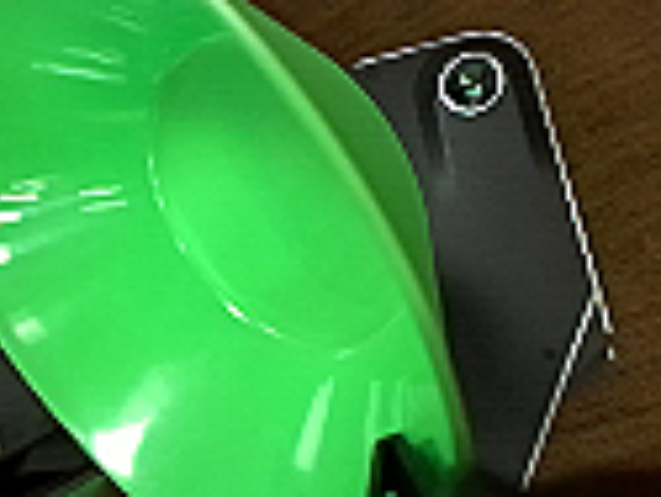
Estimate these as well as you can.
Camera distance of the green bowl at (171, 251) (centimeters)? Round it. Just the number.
20

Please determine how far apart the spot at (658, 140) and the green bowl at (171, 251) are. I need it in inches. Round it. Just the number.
20

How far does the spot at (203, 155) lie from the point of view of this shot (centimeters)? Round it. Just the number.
18

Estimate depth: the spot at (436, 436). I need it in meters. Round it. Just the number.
0.11

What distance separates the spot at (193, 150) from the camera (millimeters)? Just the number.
180

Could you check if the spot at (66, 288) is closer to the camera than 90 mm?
nope

